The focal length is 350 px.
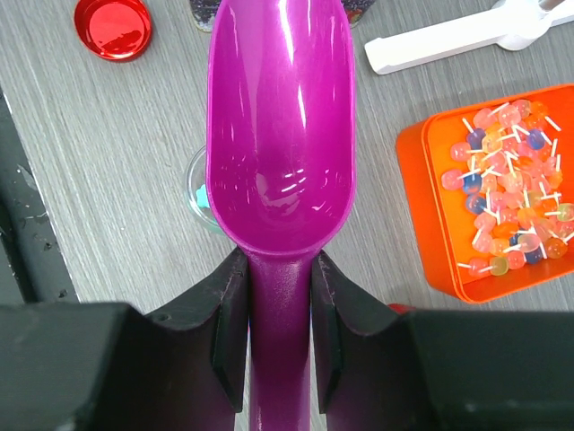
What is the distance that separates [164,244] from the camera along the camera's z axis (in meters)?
0.335

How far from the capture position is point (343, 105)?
0.140 metres

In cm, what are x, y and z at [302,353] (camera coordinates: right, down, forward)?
(0.5, 5.1, 13.0)

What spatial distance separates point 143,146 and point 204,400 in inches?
12.13

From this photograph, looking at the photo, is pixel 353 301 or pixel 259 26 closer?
pixel 353 301

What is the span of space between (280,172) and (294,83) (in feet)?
0.130

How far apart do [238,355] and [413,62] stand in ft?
1.174

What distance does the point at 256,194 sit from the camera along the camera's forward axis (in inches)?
5.80

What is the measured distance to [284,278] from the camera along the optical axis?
0.124m

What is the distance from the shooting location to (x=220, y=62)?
140mm

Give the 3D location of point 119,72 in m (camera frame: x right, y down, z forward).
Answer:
(-0.157, -0.133, 0.325)

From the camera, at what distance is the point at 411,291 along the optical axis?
38.0cm

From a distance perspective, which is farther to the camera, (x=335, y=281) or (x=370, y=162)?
(x=370, y=162)

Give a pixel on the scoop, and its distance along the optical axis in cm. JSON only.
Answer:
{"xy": [280, 126], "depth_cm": 15.3}

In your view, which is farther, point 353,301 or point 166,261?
point 166,261

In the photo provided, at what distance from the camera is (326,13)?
0.143 metres

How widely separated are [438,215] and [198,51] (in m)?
0.276

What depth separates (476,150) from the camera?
0.380 meters
